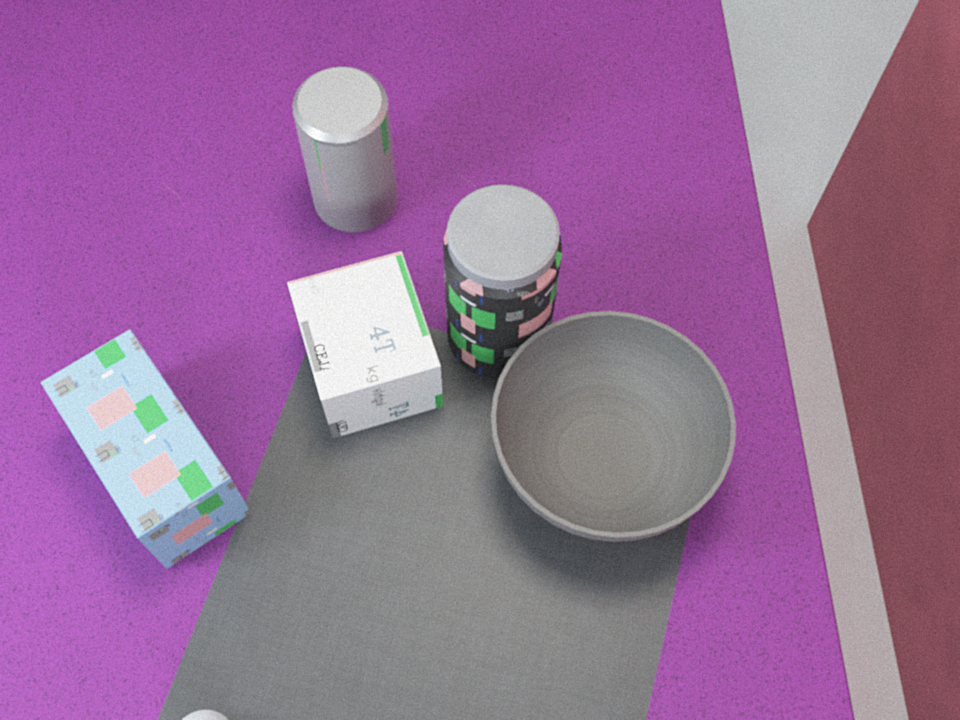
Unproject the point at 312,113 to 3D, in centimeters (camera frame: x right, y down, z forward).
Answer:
(-11.5, -16.9, 76.4)

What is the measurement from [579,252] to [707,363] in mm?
164

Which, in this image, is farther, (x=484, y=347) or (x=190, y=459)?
(x=484, y=347)

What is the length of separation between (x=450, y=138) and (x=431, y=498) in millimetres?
307

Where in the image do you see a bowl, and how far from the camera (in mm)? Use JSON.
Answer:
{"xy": [612, 426], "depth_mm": 791}

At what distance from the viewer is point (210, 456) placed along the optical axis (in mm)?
706

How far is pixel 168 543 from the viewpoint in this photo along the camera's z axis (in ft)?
2.356

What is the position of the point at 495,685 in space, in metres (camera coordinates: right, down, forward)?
(0.010, 0.210, 0.717)

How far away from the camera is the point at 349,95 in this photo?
77.0cm

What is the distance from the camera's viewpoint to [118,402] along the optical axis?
0.722 metres

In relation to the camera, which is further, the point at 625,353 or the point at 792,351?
the point at 792,351

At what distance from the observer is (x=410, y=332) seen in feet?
2.460

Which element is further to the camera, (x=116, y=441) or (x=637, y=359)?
(x=637, y=359)

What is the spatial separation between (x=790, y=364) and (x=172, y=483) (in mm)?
1010

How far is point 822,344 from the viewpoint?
1511 millimetres

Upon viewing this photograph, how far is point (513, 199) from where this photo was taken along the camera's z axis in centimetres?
70.4

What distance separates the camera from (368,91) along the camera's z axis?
772 millimetres

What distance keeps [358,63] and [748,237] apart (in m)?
0.356

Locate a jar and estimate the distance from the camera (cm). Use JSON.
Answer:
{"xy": [499, 275], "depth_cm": 68.0}
